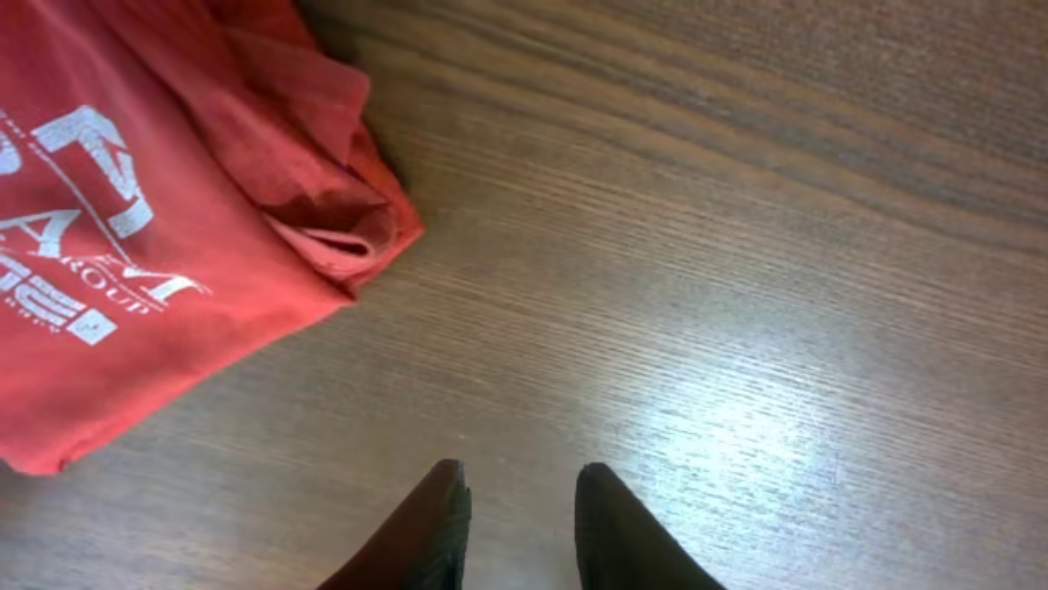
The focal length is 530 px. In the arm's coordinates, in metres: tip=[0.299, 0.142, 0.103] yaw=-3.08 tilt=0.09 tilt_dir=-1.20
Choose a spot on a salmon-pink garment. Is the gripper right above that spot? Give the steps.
Salmon-pink garment: at (205, 210)
Where the gripper would land: (529, 284)
Error right in the image: about -0.103 m
Error up in the image: about 0.033 m
Image right, in the arm's axes = (cos(yaw), sin(yaw)) = (cos(-3.08), sin(-3.08)) = (-0.998, -0.062)
Image up, in the arm's axes = (-sin(yaw), cos(yaw)) = (0.062, -0.998)
Move = error right * image right + error up * image up = -0.103 * (-0.998, -0.062) + 0.033 * (0.062, -0.998) = (0.105, -0.027) m
New position = tip + move = (0.299, 0.142) + (0.105, -0.027) = (0.404, 0.115) m
Length of the move = sqrt(0.105^2 + (-0.027)^2) = 0.108 m
Lined up (within 0.02 m)? 0.108 >= 0.02, so no
